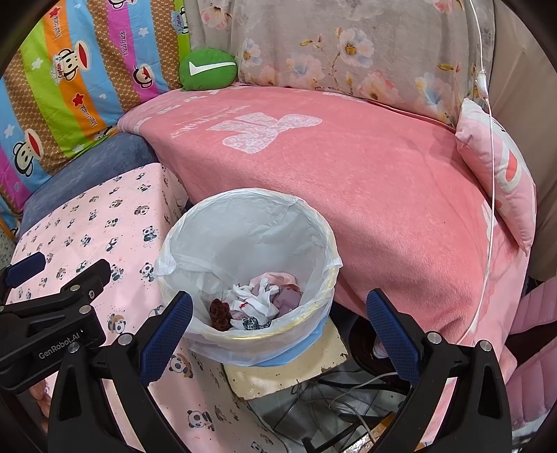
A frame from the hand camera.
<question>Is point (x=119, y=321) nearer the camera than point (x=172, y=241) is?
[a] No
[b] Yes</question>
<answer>[b] Yes</answer>
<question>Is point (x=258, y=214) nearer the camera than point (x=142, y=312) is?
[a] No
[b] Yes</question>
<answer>[a] No</answer>
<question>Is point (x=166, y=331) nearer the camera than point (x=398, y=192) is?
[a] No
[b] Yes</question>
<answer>[b] Yes</answer>
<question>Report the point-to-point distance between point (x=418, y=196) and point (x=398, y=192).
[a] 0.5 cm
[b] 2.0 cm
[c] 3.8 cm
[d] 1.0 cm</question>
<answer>[c] 3.8 cm</answer>
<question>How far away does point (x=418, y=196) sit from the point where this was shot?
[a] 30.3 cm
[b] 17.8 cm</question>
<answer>[a] 30.3 cm</answer>
